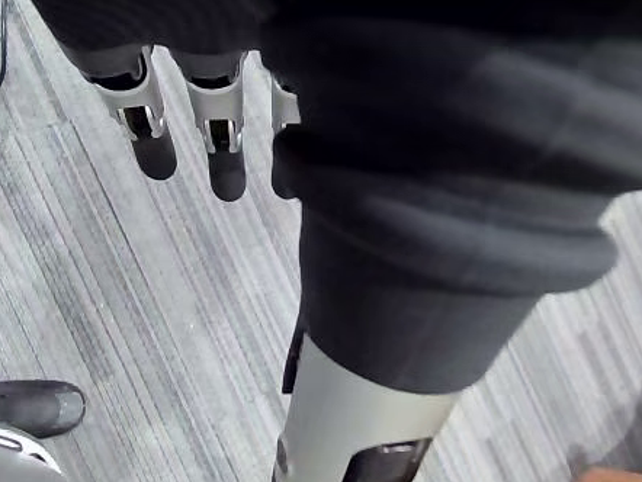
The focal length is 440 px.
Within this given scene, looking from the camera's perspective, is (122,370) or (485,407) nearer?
(122,370)

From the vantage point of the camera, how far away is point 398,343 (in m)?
0.061

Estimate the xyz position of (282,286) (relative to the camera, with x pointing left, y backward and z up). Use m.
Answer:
(0.058, -0.654, -0.068)

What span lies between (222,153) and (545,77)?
0.490 ft

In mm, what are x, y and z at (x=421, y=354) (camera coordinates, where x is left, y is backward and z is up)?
(-14, -61, -16)

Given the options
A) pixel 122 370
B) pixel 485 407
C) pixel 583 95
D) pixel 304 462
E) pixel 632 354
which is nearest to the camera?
pixel 583 95

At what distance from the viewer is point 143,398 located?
0.568 meters

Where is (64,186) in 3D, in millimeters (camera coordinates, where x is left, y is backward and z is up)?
(342, -580, 73)

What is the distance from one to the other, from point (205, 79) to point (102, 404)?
0.549 meters

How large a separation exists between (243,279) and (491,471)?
1.745ft

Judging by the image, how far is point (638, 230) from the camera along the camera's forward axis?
3.342 feet

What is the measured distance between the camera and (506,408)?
2.556ft

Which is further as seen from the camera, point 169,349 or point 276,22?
point 169,349

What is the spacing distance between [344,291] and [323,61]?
30 millimetres

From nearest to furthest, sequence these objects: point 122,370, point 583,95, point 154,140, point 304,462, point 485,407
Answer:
point 583,95, point 304,462, point 154,140, point 122,370, point 485,407

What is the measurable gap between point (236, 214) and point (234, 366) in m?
0.219

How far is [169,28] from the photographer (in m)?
0.085

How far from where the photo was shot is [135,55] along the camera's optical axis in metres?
0.110

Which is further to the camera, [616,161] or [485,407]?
[485,407]

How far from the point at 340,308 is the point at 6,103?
684 mm

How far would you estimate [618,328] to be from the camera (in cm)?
92.6

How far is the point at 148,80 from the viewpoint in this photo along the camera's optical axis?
13.2 centimetres

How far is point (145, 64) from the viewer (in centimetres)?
12.3
